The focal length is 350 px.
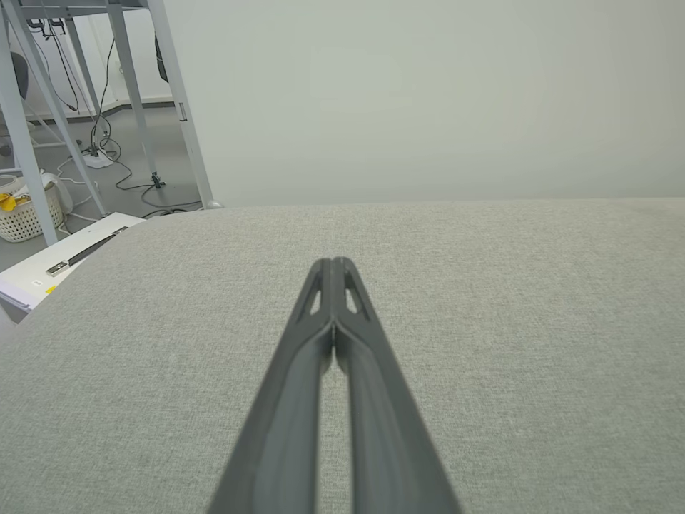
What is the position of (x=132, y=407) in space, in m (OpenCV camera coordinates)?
(-0.136, 0.098, 0.218)

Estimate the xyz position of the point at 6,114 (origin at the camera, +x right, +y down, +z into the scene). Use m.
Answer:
(-0.821, -0.349, 0.759)

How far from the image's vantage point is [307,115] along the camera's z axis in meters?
0.61

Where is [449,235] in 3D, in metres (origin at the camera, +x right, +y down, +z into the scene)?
(0.108, -0.022, 0.361)

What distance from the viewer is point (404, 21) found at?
537 millimetres

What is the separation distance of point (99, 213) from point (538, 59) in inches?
50.89

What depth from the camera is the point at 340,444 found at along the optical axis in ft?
0.64

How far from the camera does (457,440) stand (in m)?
0.20

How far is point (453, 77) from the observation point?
1.892 feet

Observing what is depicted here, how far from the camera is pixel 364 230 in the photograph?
37.6cm

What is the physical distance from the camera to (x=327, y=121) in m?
0.62

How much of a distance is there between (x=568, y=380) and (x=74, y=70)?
2584 mm

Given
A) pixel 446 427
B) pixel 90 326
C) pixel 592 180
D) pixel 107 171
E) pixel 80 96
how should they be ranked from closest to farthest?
pixel 446 427 → pixel 90 326 → pixel 592 180 → pixel 107 171 → pixel 80 96

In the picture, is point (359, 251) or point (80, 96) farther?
point (80, 96)

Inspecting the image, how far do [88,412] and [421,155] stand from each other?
605 mm

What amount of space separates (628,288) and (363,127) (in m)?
0.47

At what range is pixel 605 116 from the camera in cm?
60.1

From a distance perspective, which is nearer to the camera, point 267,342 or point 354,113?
point 267,342

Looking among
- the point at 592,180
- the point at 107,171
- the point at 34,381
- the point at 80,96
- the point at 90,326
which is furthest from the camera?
the point at 80,96

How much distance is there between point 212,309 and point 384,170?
47.1 cm

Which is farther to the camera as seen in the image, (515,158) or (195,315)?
(515,158)

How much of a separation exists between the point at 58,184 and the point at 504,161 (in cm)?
131.2

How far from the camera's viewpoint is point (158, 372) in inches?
9.37
